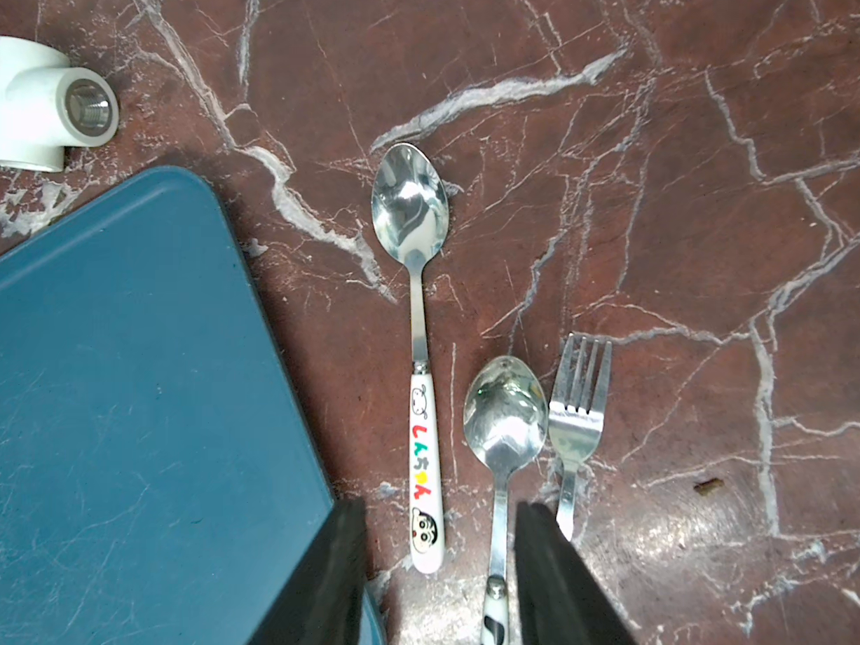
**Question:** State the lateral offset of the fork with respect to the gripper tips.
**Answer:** Right: 6.4 centimetres

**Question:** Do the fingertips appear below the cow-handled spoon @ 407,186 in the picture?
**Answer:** Yes

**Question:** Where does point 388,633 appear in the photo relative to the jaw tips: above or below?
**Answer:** Below

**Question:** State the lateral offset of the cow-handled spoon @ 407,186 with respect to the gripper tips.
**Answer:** Left: 1.5 centimetres

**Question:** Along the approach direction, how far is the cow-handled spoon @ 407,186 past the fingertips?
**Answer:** Approx. 14.5 centimetres

